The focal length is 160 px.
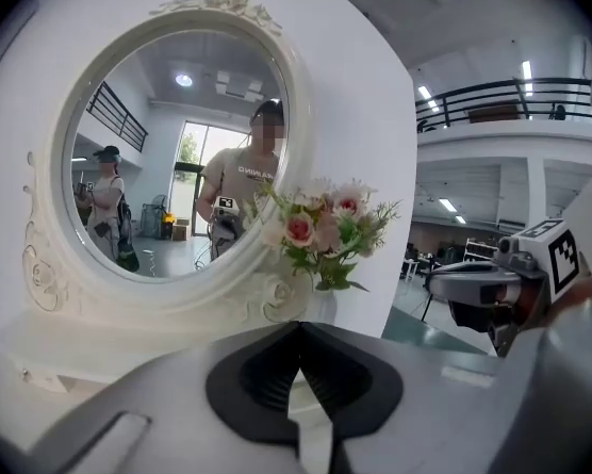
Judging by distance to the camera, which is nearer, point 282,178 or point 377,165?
point 282,178

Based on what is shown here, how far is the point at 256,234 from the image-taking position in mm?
267

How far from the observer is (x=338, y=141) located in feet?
1.217

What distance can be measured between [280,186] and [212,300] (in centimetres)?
23.6

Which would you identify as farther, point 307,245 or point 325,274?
point 325,274

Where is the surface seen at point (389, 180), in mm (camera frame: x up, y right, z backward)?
(202, 325, -507)

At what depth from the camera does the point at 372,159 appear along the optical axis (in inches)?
17.55

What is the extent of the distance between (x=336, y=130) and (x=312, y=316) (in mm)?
436

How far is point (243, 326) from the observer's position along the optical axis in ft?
0.938

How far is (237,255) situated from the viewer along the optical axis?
261 mm

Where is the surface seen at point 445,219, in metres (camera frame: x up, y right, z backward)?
(0.533, 4.124, -3.504)

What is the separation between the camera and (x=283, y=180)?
0.912ft

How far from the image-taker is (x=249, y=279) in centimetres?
28.1

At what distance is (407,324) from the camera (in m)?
2.044

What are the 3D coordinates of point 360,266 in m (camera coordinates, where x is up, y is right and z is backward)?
(-0.093, 0.204, -0.482)

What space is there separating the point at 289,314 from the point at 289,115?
41.2cm

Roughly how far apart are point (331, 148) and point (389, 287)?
601mm

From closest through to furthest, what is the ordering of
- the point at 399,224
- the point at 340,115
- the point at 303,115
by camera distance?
the point at 303,115, the point at 340,115, the point at 399,224

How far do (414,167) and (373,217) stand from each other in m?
0.637

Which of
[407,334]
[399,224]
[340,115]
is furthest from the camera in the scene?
[407,334]

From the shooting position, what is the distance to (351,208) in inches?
7.30

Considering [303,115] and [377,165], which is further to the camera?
[377,165]

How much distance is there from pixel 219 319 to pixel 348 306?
397mm
